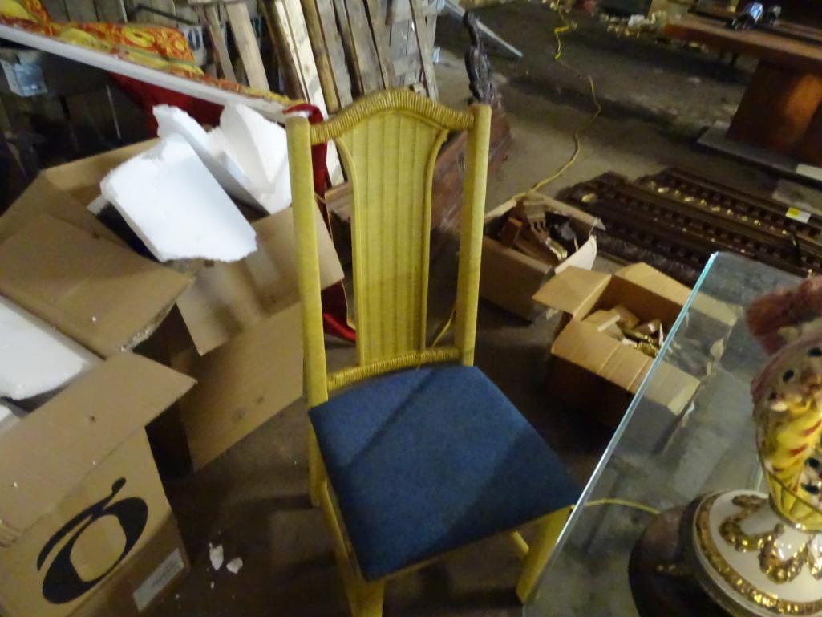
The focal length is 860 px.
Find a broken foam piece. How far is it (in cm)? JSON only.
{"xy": [177, 205], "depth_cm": 178.0}
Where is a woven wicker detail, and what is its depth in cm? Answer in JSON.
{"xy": [391, 105], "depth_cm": 162.8}
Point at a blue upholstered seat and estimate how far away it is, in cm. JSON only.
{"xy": [432, 464], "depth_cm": 169.1}
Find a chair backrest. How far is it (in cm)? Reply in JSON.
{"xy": [390, 230], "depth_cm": 175.2}
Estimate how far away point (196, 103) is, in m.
2.213
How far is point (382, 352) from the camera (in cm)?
188.4
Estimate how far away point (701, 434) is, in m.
2.013
